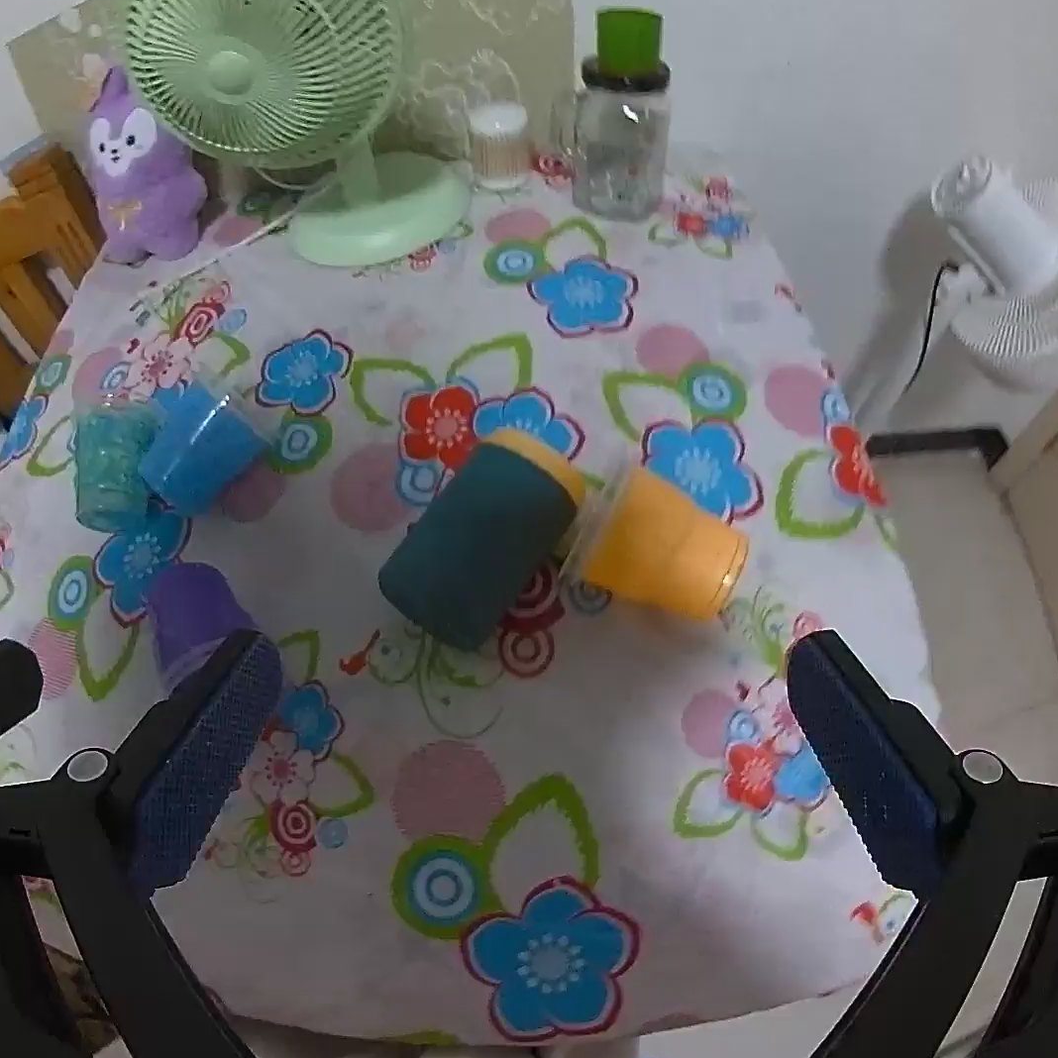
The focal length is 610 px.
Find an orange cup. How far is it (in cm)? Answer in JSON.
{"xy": [645, 545], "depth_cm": 28.5}
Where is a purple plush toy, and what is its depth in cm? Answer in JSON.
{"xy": [150, 192], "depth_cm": 46.6}
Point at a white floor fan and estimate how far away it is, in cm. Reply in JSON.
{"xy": [1013, 308], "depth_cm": 52.0}
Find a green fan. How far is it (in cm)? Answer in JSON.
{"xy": [265, 22], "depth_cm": 26.9}
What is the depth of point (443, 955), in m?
0.227
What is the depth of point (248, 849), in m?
0.254
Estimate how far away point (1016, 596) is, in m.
1.015
